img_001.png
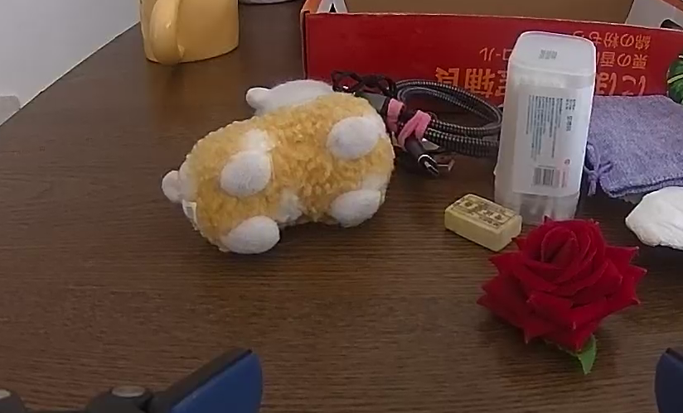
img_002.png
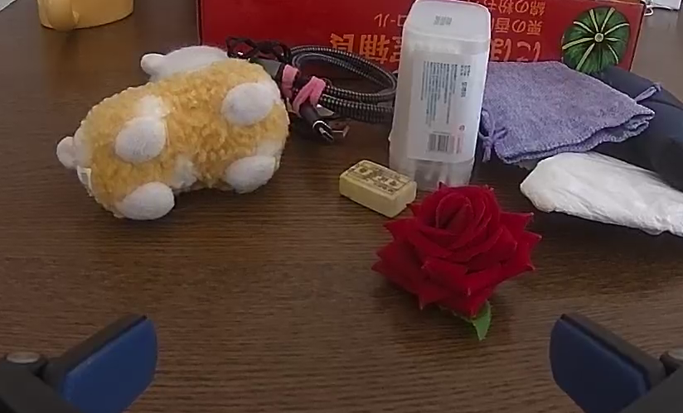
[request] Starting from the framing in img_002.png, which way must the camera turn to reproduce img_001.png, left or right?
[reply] left
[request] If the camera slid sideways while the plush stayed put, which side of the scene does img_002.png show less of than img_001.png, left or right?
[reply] left
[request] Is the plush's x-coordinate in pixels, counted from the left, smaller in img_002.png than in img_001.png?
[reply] yes
